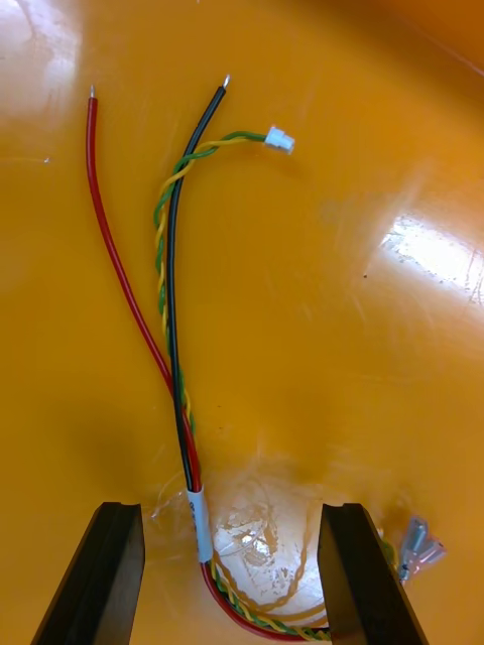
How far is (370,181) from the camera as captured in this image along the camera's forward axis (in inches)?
3.77

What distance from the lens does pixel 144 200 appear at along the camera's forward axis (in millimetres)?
94

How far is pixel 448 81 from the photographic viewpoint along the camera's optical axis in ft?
0.301

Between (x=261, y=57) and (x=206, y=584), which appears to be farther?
(x=206, y=584)

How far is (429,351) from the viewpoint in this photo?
106mm

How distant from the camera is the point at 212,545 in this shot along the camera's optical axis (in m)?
0.114

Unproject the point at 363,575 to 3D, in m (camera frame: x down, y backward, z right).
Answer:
(0.053, -0.083, 0.027)

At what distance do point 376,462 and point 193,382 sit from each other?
57 millimetres

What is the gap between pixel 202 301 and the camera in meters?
0.100

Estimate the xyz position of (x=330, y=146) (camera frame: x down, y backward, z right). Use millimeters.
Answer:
(-41, -93, 23)

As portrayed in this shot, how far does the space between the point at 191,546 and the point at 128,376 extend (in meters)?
0.055

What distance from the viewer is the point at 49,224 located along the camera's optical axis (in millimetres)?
93

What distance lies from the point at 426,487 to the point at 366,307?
0.058m

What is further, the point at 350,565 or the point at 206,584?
the point at 206,584

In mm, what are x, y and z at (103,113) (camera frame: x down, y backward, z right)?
(-47, -89, -29)

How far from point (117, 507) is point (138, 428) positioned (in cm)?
2.0

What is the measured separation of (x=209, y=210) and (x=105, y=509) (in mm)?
79

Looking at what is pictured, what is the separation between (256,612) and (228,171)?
0.425 feet

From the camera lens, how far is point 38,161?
0.296 feet

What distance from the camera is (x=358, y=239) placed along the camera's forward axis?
0.324 ft

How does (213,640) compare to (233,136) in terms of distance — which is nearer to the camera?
(233,136)
